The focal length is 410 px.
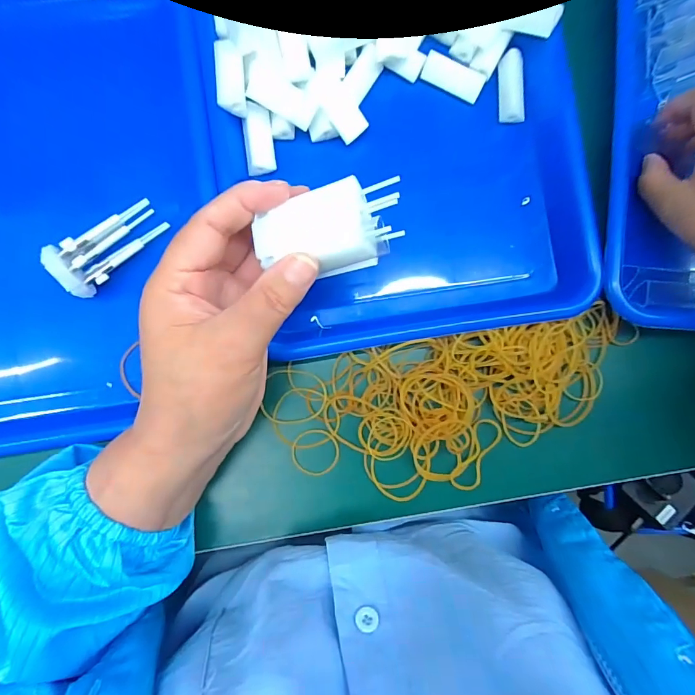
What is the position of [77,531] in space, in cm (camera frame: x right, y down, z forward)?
(-13.5, 9.2, 20.5)

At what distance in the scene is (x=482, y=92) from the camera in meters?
0.305

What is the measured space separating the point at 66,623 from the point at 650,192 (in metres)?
0.429

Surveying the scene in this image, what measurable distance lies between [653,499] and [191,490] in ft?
1.862

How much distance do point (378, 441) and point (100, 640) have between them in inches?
7.69

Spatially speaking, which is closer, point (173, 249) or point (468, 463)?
point (173, 249)

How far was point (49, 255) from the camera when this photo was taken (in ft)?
0.830

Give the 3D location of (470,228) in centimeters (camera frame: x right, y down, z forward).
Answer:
(9.3, -9.0, 30.9)

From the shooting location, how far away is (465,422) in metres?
0.288

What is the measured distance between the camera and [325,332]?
0.291 m

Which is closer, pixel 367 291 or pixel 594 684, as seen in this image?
pixel 594 684

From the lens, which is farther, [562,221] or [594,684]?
[562,221]

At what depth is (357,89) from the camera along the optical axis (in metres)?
0.289

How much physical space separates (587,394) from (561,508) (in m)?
0.086

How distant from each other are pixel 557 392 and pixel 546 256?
10.0 cm

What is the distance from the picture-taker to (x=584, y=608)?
21.4 centimetres

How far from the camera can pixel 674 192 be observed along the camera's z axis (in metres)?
0.266

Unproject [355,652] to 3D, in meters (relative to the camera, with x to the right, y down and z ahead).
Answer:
(0.004, 0.154, 0.207)

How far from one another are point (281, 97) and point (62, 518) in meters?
0.282

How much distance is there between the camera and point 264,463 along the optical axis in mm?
314

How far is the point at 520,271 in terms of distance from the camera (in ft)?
0.973
